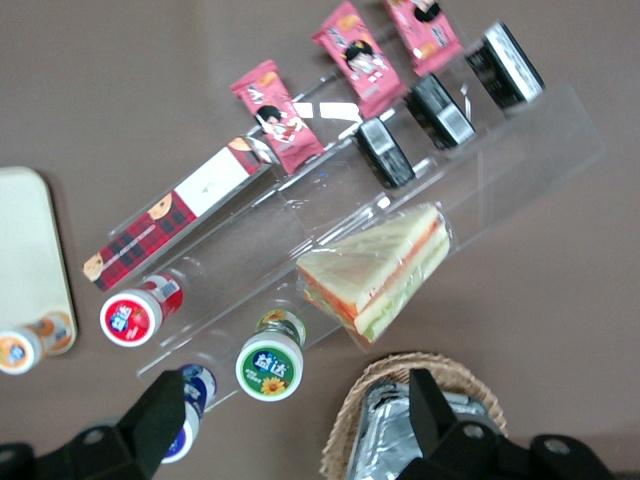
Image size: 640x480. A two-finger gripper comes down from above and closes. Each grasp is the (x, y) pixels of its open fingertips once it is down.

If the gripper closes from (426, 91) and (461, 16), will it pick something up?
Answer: No

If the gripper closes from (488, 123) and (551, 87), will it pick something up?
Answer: Yes

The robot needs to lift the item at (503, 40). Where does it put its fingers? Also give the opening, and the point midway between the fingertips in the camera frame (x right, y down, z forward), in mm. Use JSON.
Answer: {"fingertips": [[466, 88], [541, 68]], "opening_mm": 77, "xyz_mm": [181, -165, 387]}

